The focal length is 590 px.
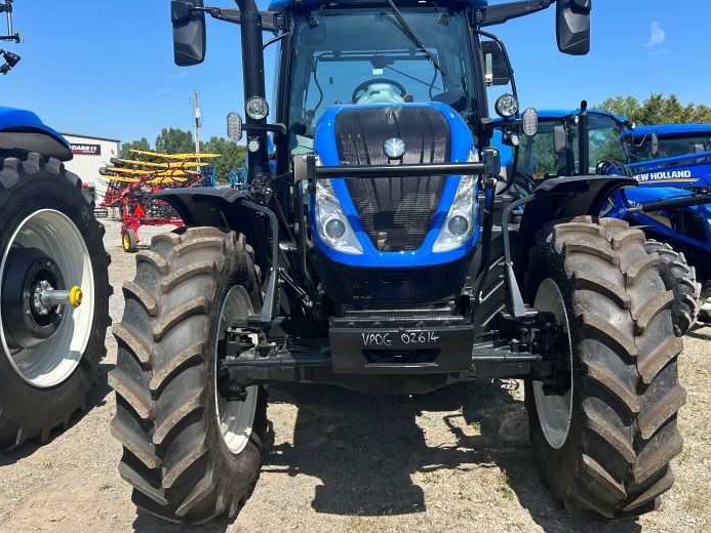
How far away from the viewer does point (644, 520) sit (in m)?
2.70

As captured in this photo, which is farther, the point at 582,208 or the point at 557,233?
the point at 582,208

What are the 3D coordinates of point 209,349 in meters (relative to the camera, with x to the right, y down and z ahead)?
(-0.63, 0.36, 2.56)

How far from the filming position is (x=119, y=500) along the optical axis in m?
2.96

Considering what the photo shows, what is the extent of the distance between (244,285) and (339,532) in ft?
4.12

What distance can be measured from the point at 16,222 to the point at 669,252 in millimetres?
5455

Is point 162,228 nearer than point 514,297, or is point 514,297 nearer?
point 514,297

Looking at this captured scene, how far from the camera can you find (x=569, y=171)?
308 inches

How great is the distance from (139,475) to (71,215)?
2271mm

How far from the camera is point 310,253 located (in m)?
2.94

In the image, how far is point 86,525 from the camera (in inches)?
109

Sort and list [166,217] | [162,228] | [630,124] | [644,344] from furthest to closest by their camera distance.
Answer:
[162,228] → [166,217] → [630,124] → [644,344]

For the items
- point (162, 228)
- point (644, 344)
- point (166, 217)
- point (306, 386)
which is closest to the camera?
point (644, 344)

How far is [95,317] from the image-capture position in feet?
13.8

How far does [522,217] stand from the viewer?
11.2 ft

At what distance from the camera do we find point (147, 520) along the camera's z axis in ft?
9.14

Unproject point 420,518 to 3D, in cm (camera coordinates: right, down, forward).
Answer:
(30, 117, 276)

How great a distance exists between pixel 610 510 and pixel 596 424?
42 centimetres

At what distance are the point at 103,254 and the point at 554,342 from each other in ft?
10.9

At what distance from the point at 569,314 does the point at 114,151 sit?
5848 cm

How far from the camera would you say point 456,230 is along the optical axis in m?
2.68

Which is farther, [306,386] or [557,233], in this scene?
[306,386]

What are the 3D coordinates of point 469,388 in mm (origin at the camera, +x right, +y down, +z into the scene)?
(832, 895, 4321)
